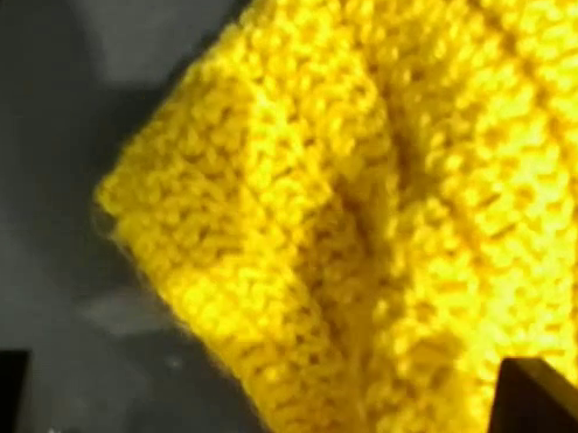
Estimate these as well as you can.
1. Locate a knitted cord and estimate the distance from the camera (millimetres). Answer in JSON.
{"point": null, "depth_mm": null}
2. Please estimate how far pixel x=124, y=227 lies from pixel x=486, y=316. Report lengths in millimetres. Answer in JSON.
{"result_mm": 93}
